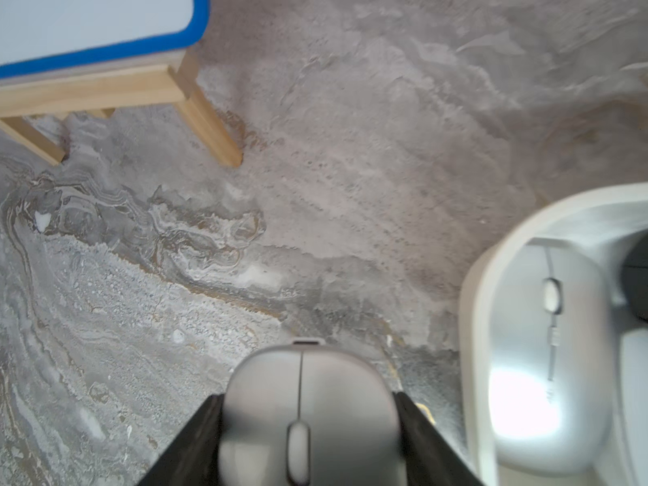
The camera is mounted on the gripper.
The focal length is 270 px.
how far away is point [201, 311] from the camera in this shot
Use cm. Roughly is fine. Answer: About 20 cm.
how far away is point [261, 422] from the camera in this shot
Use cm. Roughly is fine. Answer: About 7 cm.
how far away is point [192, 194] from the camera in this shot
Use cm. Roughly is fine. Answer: About 21 cm.
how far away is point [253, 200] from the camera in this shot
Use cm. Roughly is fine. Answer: About 20 cm.
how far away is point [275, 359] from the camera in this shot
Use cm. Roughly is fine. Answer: About 8 cm.
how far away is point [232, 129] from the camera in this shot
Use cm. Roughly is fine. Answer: About 21 cm.
